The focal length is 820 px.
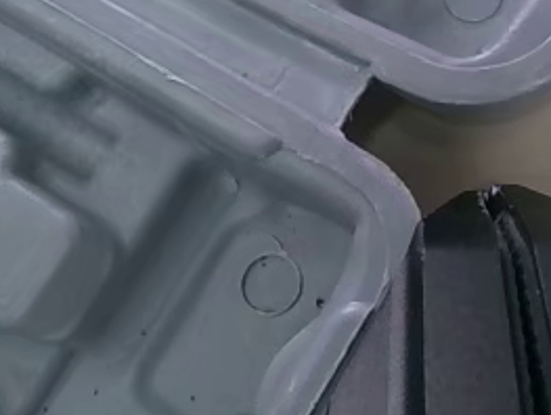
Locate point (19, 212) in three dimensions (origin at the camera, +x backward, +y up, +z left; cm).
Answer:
(-10.9, 0.0, 3.1)

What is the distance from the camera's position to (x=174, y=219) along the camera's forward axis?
11.1 centimetres

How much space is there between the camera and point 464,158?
109 mm

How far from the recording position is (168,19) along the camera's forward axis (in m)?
0.11

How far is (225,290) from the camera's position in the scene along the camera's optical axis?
0.359 ft

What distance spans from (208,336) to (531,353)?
0.174ft

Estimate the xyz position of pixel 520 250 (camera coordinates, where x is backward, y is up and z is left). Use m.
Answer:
(-0.074, -0.004, -0.023)

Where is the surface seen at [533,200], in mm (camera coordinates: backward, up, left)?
(-87, 1, -28)

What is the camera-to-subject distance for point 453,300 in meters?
0.07

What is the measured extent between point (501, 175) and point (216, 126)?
3.8 centimetres

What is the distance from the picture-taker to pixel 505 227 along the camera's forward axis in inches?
3.19

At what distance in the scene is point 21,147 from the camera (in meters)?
0.12

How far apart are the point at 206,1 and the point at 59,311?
43 mm

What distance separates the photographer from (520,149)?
4.19 inches

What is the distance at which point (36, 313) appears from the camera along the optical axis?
108 mm

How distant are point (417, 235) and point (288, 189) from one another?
2.5 cm

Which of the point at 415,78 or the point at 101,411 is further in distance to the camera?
the point at 101,411

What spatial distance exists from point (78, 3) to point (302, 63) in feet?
0.10

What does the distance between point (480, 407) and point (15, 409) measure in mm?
75
